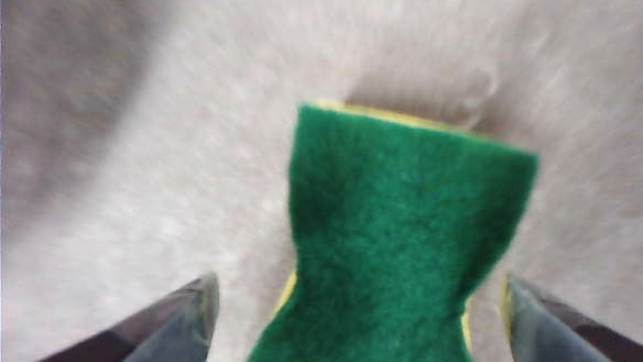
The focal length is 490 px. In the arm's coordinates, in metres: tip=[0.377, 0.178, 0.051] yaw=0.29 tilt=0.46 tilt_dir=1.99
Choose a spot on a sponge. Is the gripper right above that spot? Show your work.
Sponge: pixel (390, 300)
Where the gripper would land: (360, 285)
Gap right in the image ≈ 0.007 m
Gap up in the image ≈ -0.003 m
Image right, in the arm's axes = (cos(yaw), sin(yaw)) = (cos(0.29), sin(0.29)) = (0.958, 0.286)
Image up, in the arm's axes = (-sin(yaw), cos(yaw)) = (-0.286, 0.958)
Move = gap right × image right + gap up × image up = 0.007 × (0.958, 0.286) + (-0.003) × (-0.286, 0.958) = (0.008, -0.001) m
Target = tip + move = (0.377, 0.178) + (0.008, -0.001) = (0.385, 0.177) m
Length of the move = √(0.008² + (-0.001)²) = 0.008 m
Lined up (within 0.02 m)? 0.008 < 0.02, so yes
